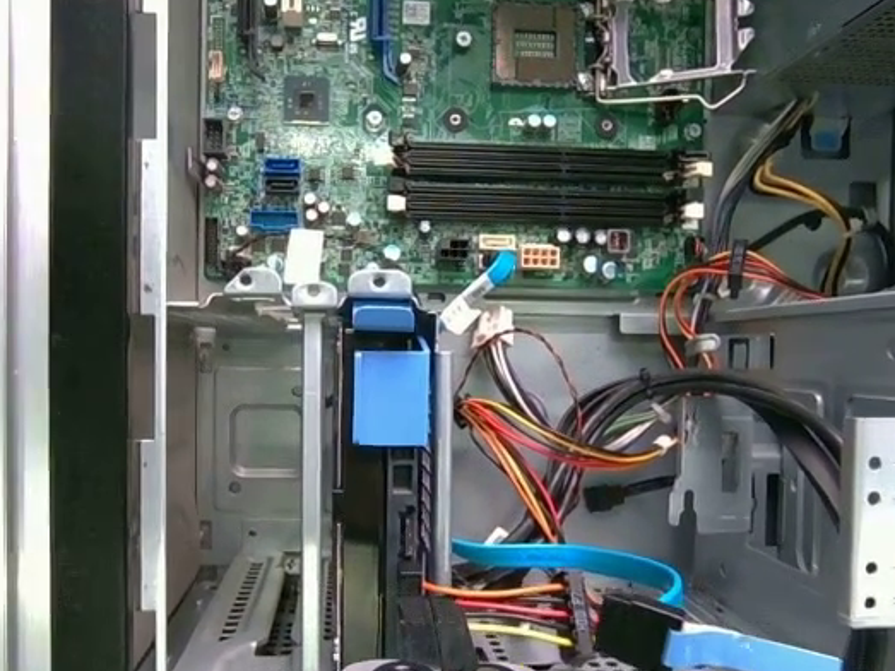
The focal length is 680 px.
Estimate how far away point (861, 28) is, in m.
0.256
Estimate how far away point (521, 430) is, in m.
0.276
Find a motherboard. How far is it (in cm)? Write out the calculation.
Position in the image: (404, 108)
Edge pixels: (202, 122), (704, 122)
Apparent size = 704 - 202 = 502 px
Actual size: about 24.5 cm
Depth = focal length * actual size / apparent size = 680 * 24.5 / 502 = 33.2 cm
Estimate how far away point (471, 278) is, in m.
0.329
